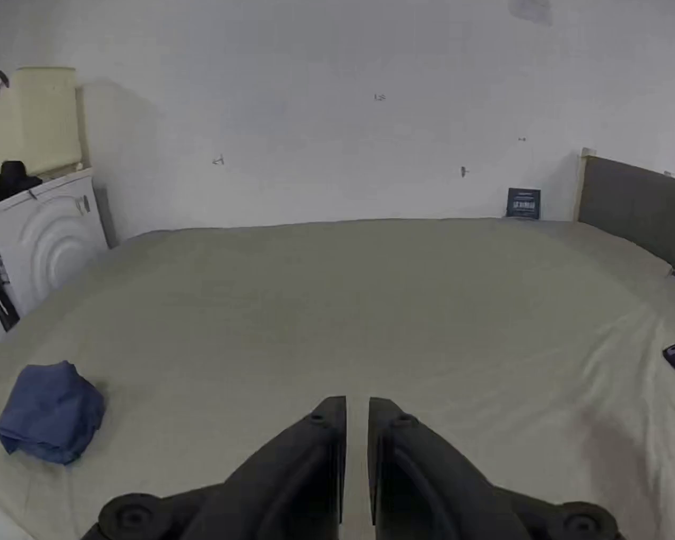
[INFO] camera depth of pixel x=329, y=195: 102.1 centimetres
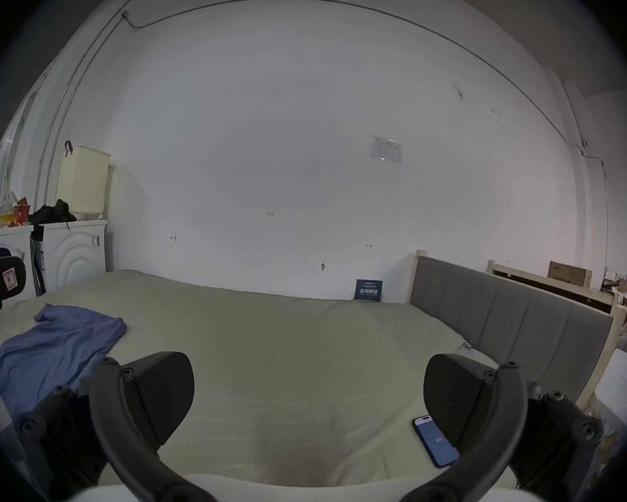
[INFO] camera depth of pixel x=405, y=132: 118.3 centimetres
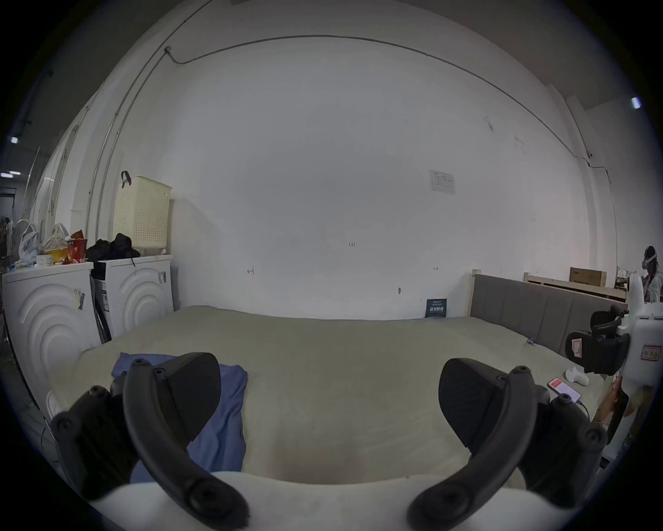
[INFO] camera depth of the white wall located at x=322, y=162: 103.5 centimetres
